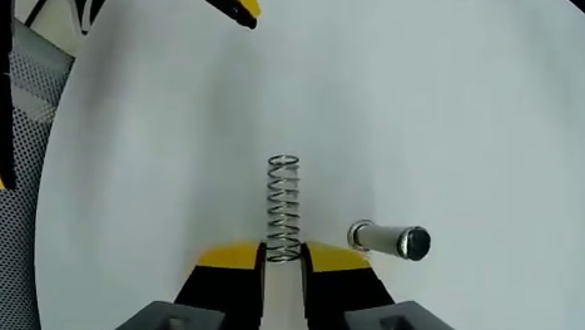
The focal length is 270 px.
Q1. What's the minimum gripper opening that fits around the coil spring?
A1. Approx. 0.016 m.

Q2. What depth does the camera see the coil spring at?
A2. Approx. 0.132 m.

